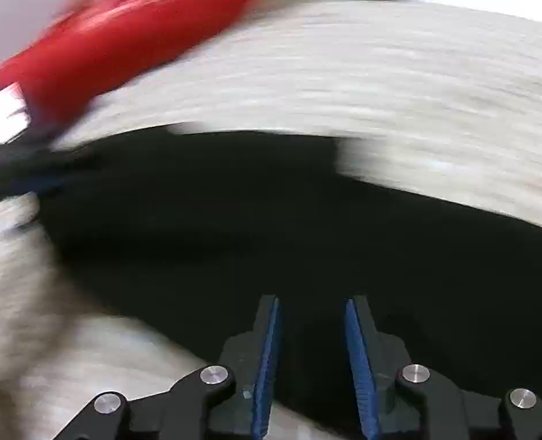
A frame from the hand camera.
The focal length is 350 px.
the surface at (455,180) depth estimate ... 21.7 cm
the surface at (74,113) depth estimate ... 52.4 cm
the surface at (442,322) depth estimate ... 14.5 cm
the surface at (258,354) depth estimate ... 9.0 cm
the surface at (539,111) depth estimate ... 24.2 cm
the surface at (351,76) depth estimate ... 35.7 cm
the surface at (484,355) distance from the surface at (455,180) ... 12.8 cm
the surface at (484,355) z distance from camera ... 12.9 cm
